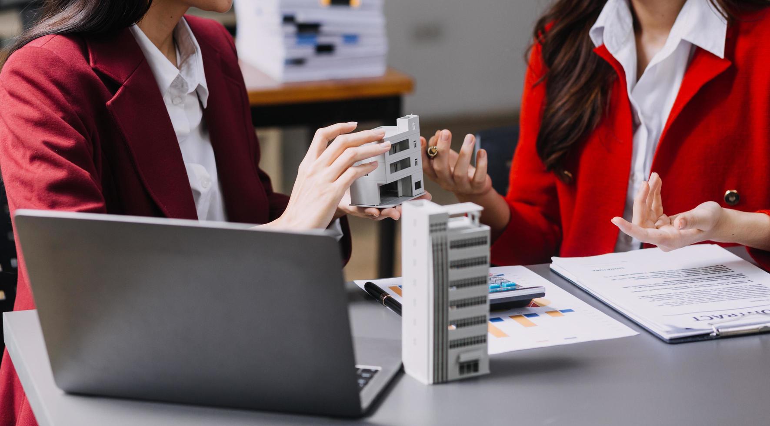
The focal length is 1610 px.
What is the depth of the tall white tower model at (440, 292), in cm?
189.3
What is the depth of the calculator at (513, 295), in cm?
207.6
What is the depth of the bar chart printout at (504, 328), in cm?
204.9
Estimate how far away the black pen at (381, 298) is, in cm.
212.5
